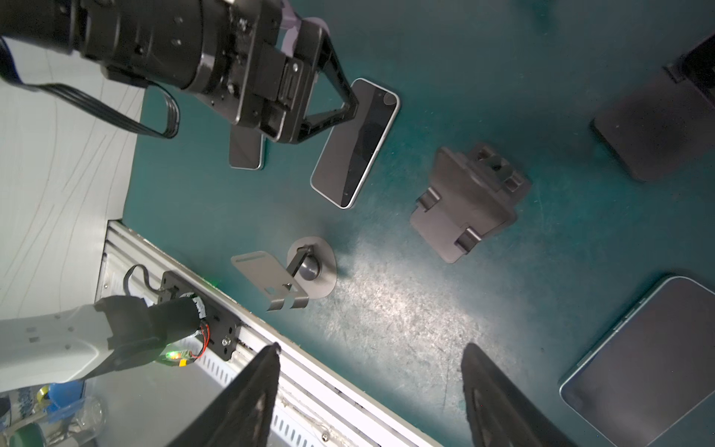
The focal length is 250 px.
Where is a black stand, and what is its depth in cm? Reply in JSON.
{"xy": [468, 201], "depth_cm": 19.2}
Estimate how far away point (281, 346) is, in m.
0.380
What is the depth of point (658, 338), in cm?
21.6
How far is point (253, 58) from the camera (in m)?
0.139
